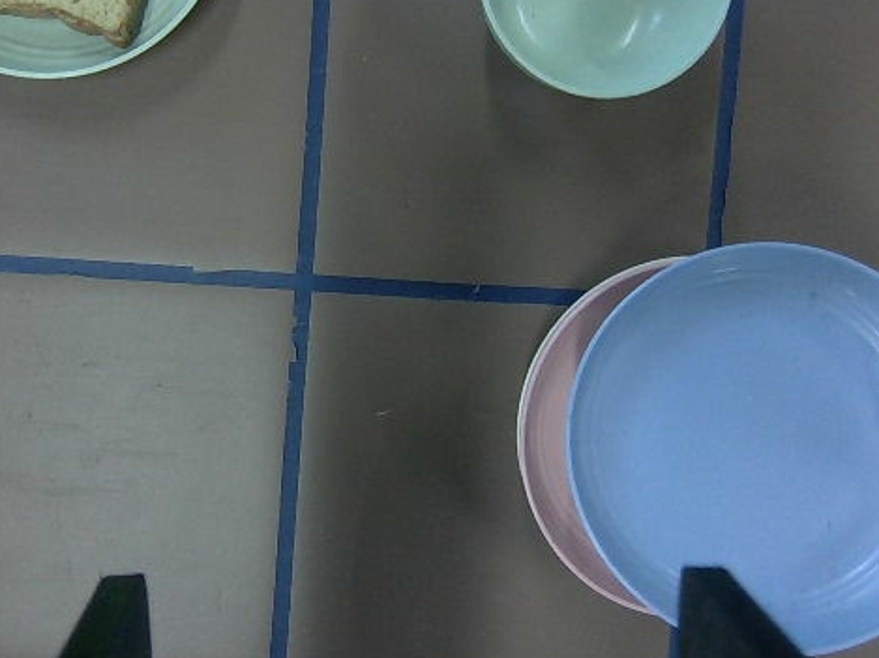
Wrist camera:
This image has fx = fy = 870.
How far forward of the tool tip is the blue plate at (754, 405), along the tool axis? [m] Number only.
0.352
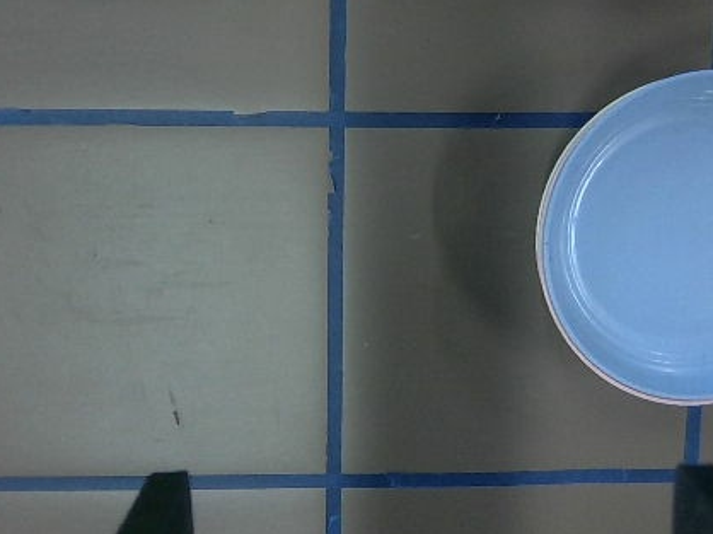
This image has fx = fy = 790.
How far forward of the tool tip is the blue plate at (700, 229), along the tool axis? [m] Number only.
0.352
